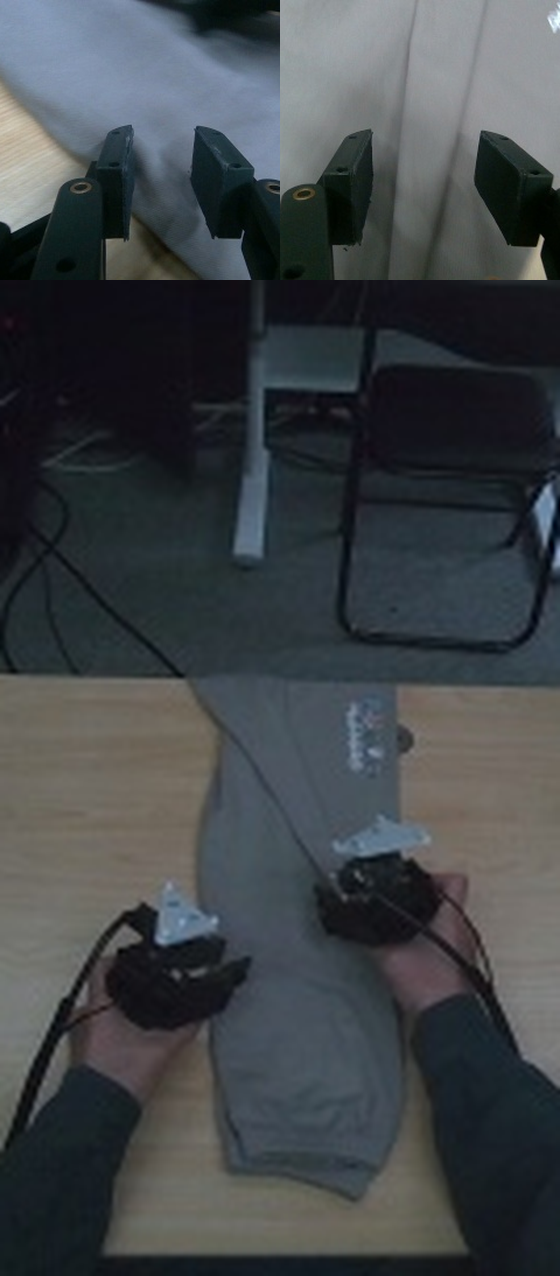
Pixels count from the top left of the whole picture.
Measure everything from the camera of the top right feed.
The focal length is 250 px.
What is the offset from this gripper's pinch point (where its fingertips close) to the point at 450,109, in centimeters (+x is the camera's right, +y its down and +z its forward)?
(1.4, -2.0, 0.2)

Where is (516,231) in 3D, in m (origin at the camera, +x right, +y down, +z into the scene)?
(0.026, 0.025, 0.072)

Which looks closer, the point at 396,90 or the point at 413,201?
the point at 413,201

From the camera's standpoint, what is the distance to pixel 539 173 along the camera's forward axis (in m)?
0.071

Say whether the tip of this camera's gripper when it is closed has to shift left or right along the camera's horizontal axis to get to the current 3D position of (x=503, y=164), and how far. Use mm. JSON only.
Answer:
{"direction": "right", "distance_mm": 25}

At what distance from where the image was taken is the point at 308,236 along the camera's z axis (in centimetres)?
5.0

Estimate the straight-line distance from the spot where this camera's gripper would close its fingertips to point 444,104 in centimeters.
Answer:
2.5

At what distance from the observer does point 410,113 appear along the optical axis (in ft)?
0.358

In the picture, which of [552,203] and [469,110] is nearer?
[552,203]

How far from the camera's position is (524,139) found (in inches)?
4.65

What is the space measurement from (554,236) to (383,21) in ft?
0.435

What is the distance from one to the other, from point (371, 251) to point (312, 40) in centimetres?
11.2

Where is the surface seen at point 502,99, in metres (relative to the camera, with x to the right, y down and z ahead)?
(0.040, -0.020, 0.127)

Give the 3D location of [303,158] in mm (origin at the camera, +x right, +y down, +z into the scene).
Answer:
(-45, 7, 94)

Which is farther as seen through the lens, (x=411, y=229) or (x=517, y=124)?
(x=517, y=124)

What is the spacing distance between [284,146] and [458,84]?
0.270 ft

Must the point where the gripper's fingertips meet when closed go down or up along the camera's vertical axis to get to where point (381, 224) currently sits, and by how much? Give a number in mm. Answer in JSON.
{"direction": "down", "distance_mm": 23}

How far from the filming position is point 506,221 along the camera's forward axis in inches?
2.97

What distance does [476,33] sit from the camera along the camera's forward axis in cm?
15.0

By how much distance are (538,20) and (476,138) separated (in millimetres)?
108

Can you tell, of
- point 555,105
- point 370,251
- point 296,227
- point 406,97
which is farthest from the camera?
point 555,105

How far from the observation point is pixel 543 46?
0.156 m

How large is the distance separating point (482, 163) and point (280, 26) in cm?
13.3

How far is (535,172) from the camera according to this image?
7.1cm

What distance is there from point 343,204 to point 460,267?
0.046 metres

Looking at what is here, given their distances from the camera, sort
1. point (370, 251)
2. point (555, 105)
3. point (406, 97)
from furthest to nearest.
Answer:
1. point (555, 105)
2. point (406, 97)
3. point (370, 251)

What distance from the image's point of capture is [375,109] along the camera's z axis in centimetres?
11.0
